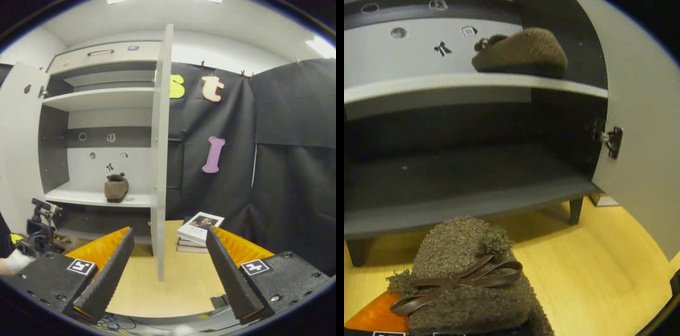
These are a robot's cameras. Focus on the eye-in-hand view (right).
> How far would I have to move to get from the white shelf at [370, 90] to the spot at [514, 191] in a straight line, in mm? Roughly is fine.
260 millimeters
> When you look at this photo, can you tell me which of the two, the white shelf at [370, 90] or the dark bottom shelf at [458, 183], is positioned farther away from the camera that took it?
the dark bottom shelf
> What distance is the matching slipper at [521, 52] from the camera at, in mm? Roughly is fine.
246 millimeters
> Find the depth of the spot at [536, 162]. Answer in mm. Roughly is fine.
442 millimeters
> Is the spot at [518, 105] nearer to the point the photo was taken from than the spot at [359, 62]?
no
